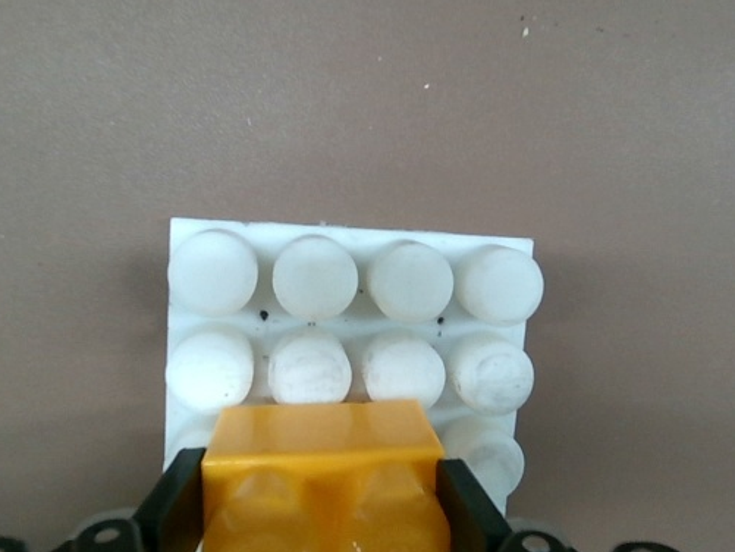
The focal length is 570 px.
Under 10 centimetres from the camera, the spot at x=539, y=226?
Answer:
No
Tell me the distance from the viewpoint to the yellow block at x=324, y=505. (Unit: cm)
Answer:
About 14.5 centimetres from the camera.
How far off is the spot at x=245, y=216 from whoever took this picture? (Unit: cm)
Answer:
About 19.7 centimetres from the camera.
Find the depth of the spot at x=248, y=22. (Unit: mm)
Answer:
Approximately 187 millimetres.
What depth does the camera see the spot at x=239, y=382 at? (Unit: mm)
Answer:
Somewhere near 182 millimetres.
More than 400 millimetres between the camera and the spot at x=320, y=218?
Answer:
No
